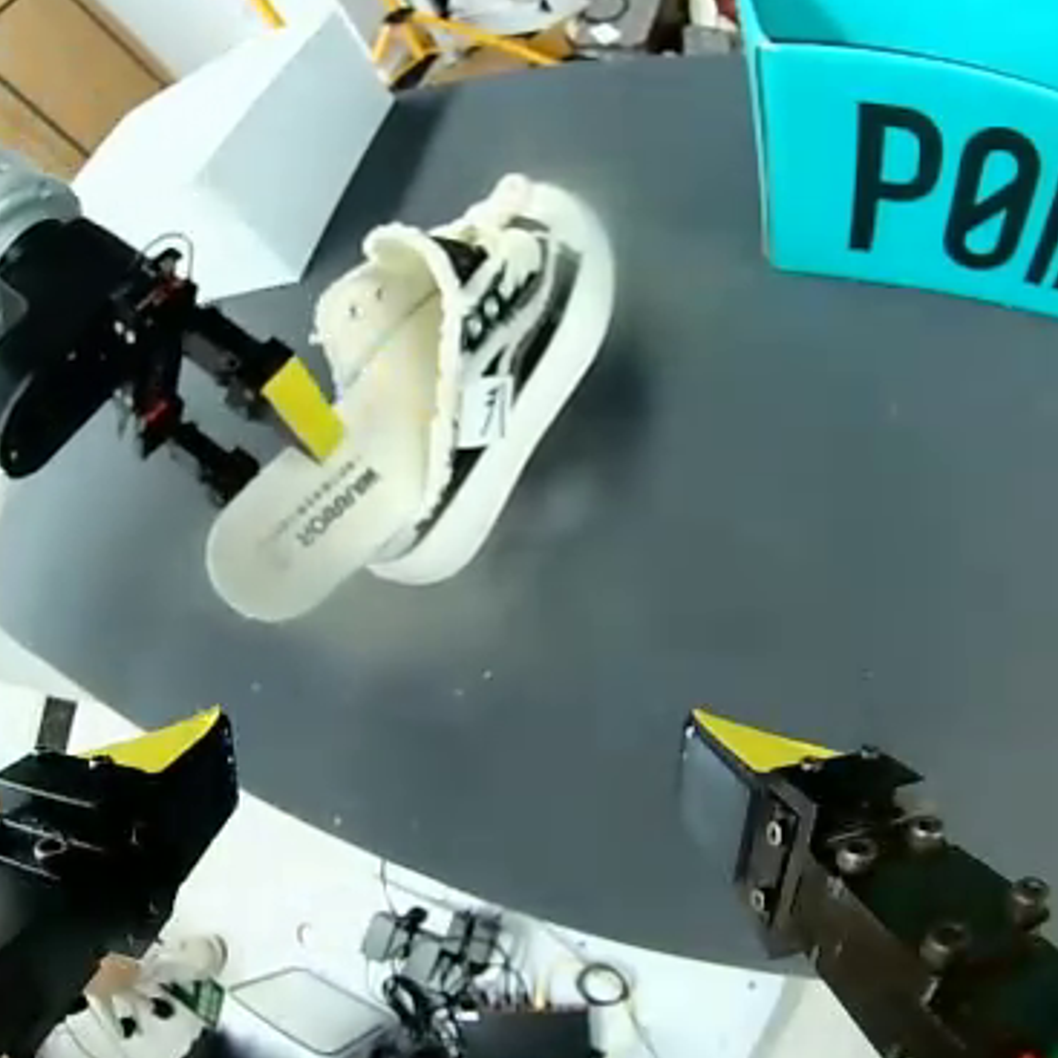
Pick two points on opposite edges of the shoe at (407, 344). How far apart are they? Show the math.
Actual span ≈ 13.9 cm
Endpoints: (323, 294), (546, 428)
Span in pixels = √((546 - 323)² + (428 - 294)²) = 260 px
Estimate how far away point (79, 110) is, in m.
1.044
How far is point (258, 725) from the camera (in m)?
0.337
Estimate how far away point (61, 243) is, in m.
0.217
